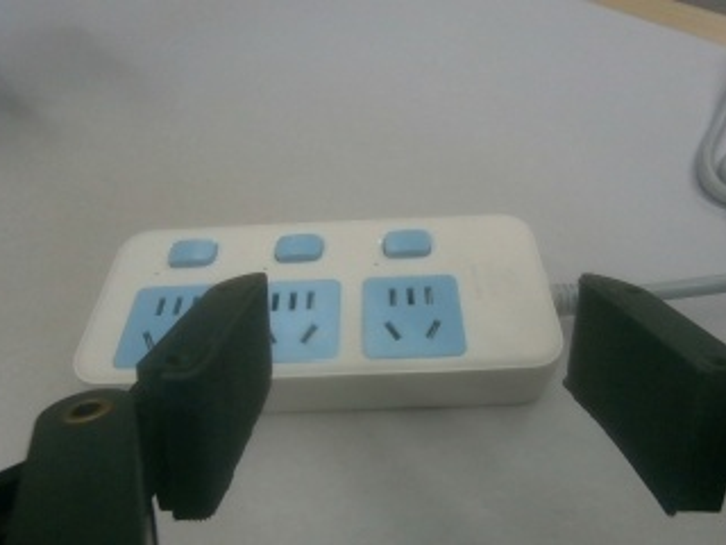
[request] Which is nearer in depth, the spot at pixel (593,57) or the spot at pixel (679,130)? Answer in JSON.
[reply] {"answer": "spot at pixel (679,130)"}
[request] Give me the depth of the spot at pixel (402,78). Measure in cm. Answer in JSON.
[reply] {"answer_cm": 32.1}
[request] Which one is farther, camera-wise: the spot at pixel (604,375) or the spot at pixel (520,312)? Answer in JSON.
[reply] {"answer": "spot at pixel (520,312)"}
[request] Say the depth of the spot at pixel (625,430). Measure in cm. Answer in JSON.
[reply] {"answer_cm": 8.1}
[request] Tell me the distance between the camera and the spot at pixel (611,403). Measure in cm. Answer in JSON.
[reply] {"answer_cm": 8.4}
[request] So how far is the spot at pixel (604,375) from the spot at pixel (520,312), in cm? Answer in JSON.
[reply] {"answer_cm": 8.5}
